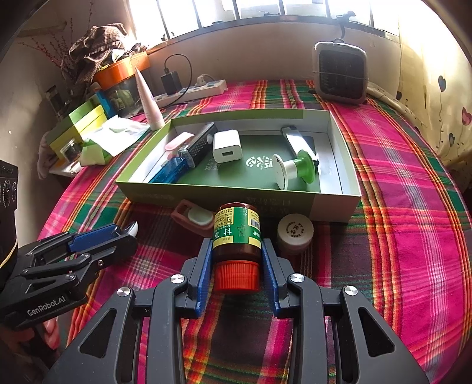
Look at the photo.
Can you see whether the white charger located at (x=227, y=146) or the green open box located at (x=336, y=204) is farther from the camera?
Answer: white charger
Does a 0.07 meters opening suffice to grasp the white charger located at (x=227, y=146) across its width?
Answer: Yep.
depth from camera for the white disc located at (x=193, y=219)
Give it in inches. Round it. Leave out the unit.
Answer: 6
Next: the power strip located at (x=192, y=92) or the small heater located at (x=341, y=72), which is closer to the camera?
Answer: small heater
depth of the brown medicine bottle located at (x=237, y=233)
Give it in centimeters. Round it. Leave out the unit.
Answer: 11
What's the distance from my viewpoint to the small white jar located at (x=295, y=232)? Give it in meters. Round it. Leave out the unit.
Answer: 0.12
